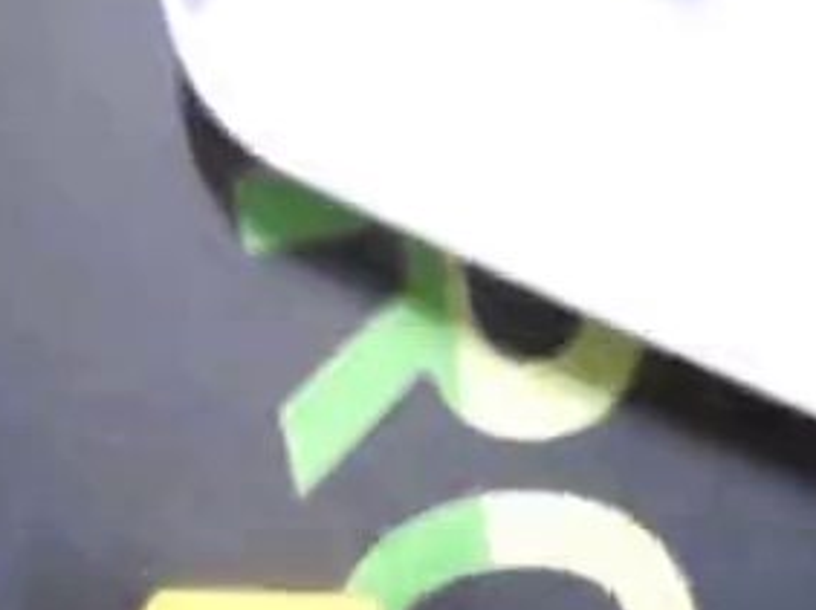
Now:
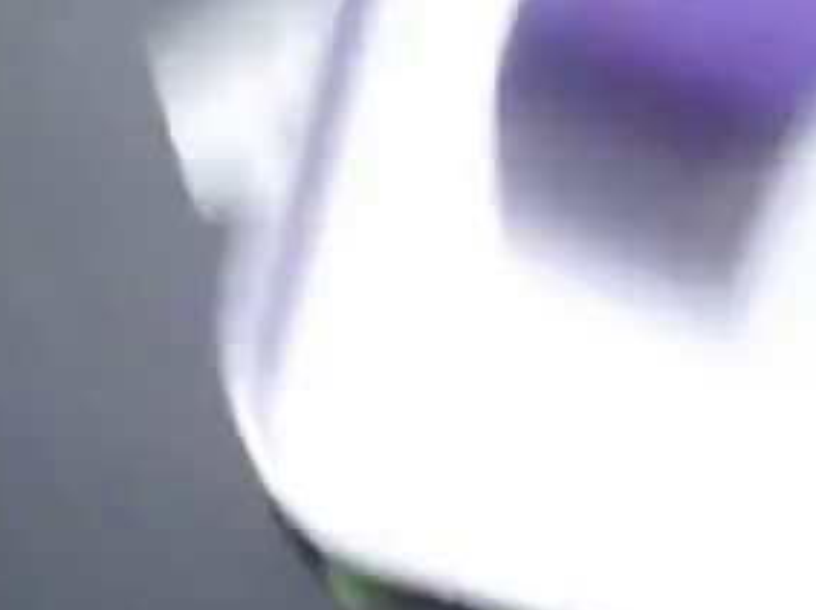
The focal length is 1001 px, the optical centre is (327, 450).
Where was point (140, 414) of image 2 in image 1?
[60, 18]
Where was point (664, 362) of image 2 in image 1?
[618, 33]
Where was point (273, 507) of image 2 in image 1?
[193, 140]
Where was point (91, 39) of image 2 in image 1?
out of view
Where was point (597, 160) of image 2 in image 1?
out of view
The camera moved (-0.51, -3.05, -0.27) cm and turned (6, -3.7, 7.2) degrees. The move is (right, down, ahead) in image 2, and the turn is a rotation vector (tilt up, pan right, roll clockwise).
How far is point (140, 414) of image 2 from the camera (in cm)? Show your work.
Same point in image 1: (60, 18)
Lens distortion: small
Without the rotation = (60, 18) rotated by (-6, 3.7, -7.2) degrees = (94, 173)
Disparity in y = 173 - 414 = -241 px
Pixels from centre = 173 - 450 = -277 px
Depth = (focal length * move down - pixels from centre * move ahead) / disparity = (1001 * (-3.05) - (-277) * (-0.27)) / (-241) = (-3053.05 - 74.79) / (-241) = -3127.84 / (-241) = 13.0 cm
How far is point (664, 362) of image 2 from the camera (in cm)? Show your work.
Same point in image 1: (618, 33)
Lens distortion: small
Without the rotation = (618, 33) rotated by (-6, 3.7, -7.2) degrees = (629, 109)
Disparity in y = 109 - 362 = -253 px
Pixels from centre = 109 - 450 = -341 px
Depth = (focal length * move down - pixels from centre * move ahead) / disparity = (1001 * (-3.05) - (-341) * (-0.27)) / (-253) = (-3053.05 - 92.07) / (-253) = -3145.12 / (-253) = 12.4 cm
